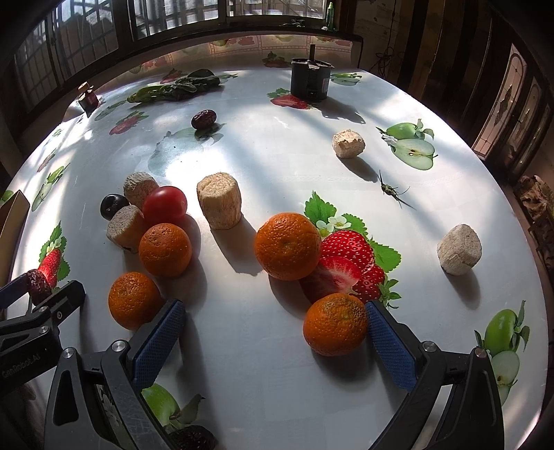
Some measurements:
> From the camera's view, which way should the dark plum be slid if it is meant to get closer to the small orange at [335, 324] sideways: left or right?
right
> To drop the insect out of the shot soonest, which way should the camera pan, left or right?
left
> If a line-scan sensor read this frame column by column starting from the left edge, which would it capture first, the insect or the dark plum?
the dark plum
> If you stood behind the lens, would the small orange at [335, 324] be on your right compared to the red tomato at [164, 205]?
yes
